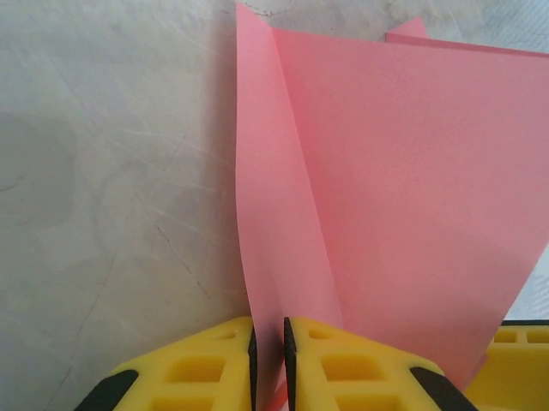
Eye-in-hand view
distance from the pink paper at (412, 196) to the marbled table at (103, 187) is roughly 88 mm
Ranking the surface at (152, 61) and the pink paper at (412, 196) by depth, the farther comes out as the pink paper at (412, 196).
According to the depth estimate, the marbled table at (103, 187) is 69 mm from the camera.
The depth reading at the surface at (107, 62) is 67 mm.
